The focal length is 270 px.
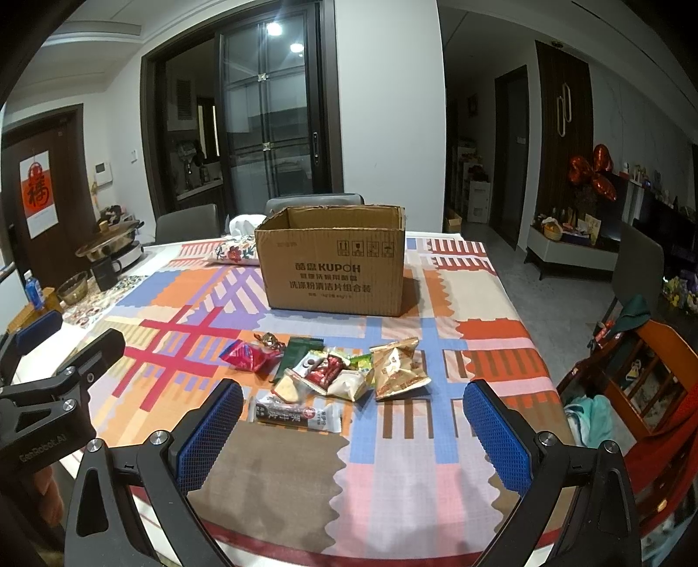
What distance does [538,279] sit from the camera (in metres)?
2.01

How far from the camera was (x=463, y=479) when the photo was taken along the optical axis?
0.684 feet

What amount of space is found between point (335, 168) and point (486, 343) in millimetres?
1395

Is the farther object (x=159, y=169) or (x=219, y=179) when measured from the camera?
(x=219, y=179)

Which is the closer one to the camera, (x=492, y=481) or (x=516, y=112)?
(x=492, y=481)

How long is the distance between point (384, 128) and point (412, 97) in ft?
0.84

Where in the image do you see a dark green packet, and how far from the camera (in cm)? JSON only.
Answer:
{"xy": [299, 353], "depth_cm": 36.6}

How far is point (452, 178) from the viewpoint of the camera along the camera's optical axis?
351.3 cm

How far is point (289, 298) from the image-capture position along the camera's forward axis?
45.7 cm

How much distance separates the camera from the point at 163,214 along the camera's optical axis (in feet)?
5.63

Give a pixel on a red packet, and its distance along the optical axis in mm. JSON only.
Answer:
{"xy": [248, 356], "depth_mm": 345}

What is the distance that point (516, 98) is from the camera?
1.95 meters

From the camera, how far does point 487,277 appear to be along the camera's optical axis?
1.788 ft

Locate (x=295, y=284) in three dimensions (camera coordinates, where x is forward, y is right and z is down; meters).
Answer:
(0.438, -0.096, -0.027)

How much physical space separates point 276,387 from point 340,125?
1.48 meters

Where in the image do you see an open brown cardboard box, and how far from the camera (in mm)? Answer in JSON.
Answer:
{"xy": [334, 262], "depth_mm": 403}

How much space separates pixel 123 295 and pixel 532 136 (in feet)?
10.42

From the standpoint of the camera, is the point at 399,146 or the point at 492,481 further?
the point at 399,146

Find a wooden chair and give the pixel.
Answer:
[630,398]

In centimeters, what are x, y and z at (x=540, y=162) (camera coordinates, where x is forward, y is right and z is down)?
(179.6, 173.5, -127.7)

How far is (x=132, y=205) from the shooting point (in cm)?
163.1

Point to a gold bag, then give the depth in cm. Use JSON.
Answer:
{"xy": [398, 367], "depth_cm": 30.9}
